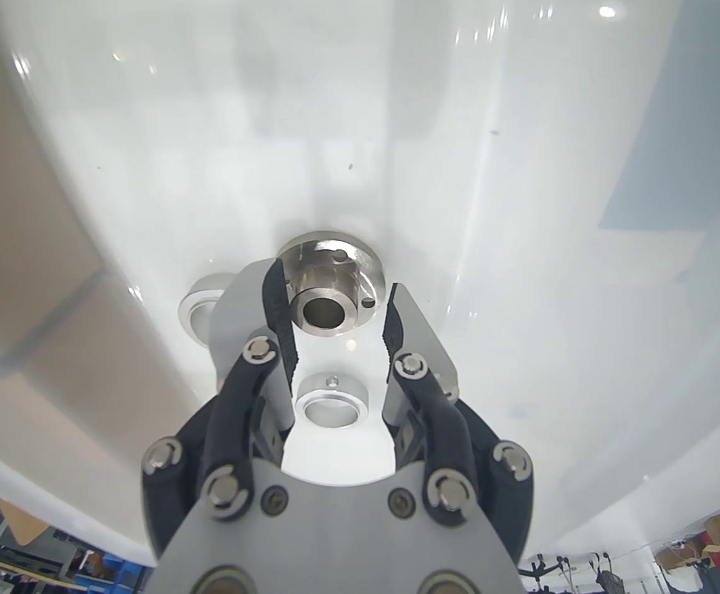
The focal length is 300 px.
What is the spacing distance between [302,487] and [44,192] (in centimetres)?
15.0

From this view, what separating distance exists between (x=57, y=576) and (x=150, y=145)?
15.894 feet

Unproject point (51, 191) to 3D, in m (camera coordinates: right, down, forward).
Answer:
(-0.128, -0.044, 0.108)

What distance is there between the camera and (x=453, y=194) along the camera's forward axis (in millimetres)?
123

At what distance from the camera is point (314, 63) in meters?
0.09

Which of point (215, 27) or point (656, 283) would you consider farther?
point (656, 283)

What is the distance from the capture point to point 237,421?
0.239ft

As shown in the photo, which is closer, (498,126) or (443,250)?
(498,126)

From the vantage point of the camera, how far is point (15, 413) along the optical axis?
9.7cm

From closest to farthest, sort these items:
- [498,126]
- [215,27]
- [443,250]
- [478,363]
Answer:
1. [215,27]
2. [498,126]
3. [443,250]
4. [478,363]

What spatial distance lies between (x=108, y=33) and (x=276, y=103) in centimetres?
6.1

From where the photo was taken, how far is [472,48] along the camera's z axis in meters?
0.09

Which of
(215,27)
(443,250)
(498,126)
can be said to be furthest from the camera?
(443,250)

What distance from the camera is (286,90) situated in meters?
0.10

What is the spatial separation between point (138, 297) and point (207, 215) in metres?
0.07

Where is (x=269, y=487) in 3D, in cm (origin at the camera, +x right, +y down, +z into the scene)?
(-1.9, 4.0, 6.1)

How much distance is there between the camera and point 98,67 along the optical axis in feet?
0.30

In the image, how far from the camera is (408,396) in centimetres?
8.5

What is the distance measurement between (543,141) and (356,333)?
0.12 meters

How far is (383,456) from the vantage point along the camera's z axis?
0.28 meters

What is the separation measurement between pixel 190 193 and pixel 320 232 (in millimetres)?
58

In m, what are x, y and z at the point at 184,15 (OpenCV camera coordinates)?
(-0.056, -0.090, 0.084)

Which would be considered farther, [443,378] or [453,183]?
[453,183]
